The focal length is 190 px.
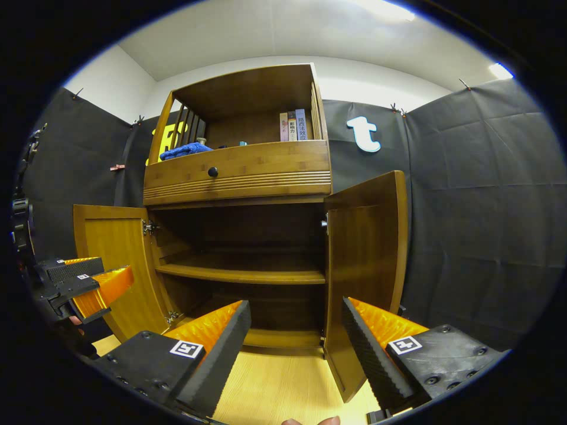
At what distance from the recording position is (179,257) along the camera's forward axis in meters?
0.661

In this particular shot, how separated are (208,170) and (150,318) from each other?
57.7cm

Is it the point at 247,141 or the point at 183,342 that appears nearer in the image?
the point at 183,342

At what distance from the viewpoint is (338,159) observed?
1011 millimetres

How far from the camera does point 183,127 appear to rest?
2.209 feet

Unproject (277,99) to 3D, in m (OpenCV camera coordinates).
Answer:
(-0.031, -0.579, 0.712)

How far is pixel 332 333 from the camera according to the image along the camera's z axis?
0.377 m

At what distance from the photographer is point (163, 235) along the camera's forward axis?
583 millimetres

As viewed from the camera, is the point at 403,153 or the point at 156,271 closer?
the point at 156,271

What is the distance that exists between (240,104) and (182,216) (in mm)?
627

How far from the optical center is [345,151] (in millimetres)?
1012

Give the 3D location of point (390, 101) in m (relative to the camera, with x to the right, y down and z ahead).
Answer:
(0.796, -0.975, 1.035)

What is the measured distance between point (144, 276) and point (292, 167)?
58.5 centimetres

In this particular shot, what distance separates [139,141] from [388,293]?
154.5cm

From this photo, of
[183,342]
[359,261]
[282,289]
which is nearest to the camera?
[183,342]

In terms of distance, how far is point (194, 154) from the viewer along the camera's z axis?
47.7 cm

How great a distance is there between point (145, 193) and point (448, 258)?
1.325 meters

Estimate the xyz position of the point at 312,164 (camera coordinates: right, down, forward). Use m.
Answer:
(0.070, -0.130, 0.437)

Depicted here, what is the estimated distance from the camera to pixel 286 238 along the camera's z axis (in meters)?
0.822

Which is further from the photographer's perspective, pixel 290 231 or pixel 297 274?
pixel 290 231

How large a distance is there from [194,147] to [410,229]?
3.957 ft

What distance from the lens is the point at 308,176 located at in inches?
17.15

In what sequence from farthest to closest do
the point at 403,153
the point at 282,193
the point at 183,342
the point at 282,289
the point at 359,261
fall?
the point at 403,153
the point at 282,289
the point at 282,193
the point at 359,261
the point at 183,342
